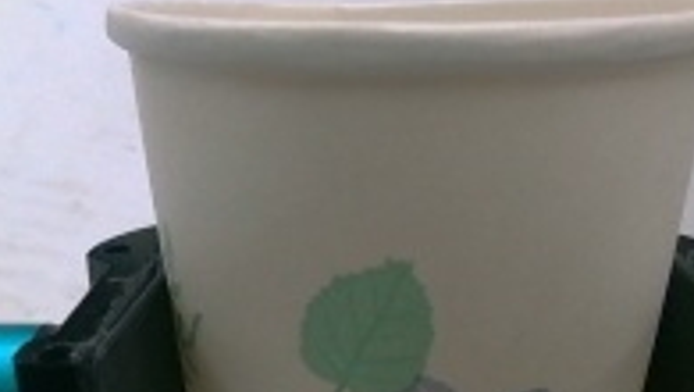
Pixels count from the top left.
In this picture, how far from the camera is the surface at (642, 208)? Measure in inches. Return JSON.
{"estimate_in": 2.6}
How far away does the surface at (90, 361) sit from the point where this was shot? Measure in inches. Return JSON.
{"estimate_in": 2.6}
What depth would a depth sensor at the camera report for the surface at (137, 375)? Measure in inches. Return JSON.
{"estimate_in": 2.8}
From where this photo was taken, how far away is the surface at (653, 265)? Measure in inches. Return JSON.
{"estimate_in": 2.7}
Estimate the true distance between the surface at (137, 375) and the surface at (90, 361). Measure in inches. Return JSON.
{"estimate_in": 0.3}
For this image, determine the depth of the surface at (567, 336). Measure in inches. Return JSON.
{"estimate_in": 2.6}
